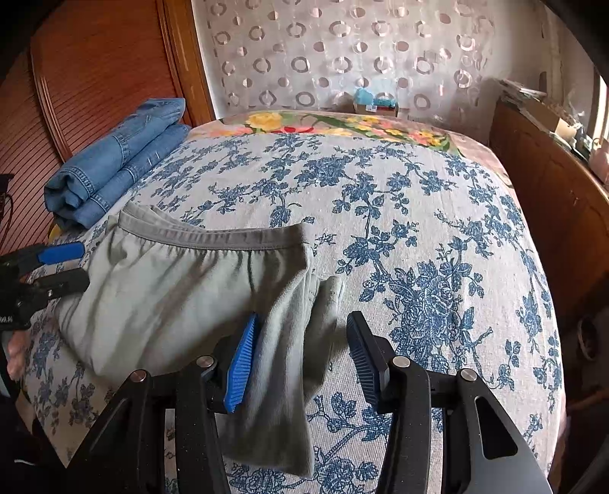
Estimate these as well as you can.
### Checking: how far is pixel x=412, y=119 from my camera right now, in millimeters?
approximately 1431 millimeters

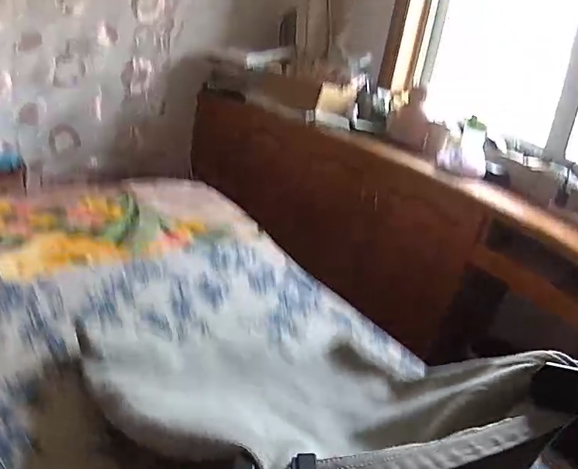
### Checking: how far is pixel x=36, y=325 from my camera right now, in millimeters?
approximately 346 millimeters

